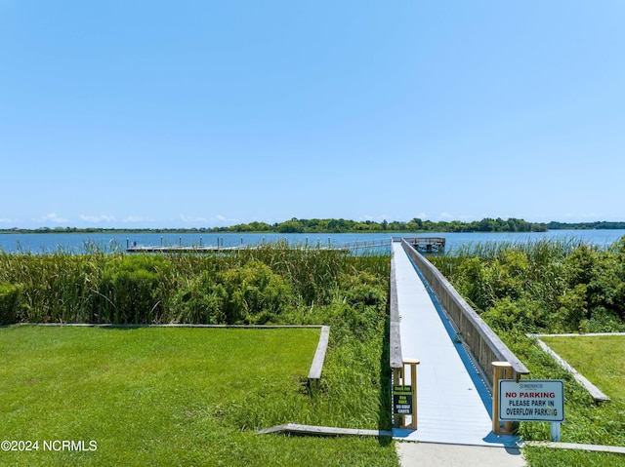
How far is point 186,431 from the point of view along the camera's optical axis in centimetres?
375

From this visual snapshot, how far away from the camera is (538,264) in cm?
1262

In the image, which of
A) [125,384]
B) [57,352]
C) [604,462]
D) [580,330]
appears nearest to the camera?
[604,462]

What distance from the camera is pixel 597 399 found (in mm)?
4500

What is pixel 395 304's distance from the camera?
628cm

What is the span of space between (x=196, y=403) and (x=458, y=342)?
397 centimetres

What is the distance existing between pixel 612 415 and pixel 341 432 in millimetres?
3200

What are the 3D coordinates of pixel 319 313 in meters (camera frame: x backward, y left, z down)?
(-8.94, -0.18, 1.96)

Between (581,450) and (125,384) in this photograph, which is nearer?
(581,450)

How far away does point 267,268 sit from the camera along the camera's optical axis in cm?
995

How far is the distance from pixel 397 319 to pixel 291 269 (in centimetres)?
617

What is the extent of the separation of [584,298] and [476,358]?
689 centimetres

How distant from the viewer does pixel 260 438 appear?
3.65m

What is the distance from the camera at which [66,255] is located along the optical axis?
9828 mm

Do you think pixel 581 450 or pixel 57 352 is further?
pixel 57 352

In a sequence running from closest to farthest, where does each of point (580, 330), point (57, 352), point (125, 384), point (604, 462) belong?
point (604, 462) < point (125, 384) < point (57, 352) < point (580, 330)

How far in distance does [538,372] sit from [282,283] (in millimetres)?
6223

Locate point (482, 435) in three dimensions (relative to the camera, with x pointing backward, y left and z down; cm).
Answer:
(-345, -161, 192)

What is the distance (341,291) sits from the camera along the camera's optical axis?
1038 cm

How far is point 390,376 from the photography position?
5309 mm

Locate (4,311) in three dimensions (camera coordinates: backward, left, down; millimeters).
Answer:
(-8328, 7041, 1785)

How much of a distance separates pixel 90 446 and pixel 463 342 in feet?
16.4
